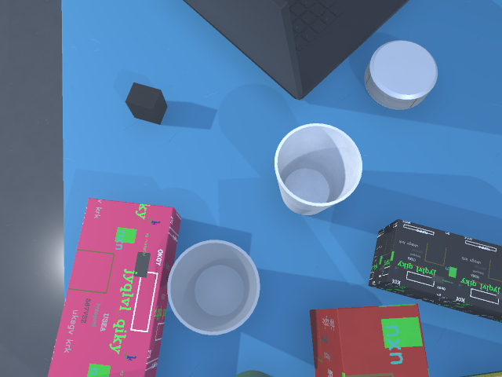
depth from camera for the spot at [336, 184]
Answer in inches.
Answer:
19.0
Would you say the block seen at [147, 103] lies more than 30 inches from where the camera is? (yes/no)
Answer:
No
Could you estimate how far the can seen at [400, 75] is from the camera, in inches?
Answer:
20.4
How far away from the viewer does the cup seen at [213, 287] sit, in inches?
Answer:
18.7
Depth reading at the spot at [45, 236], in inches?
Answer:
52.2
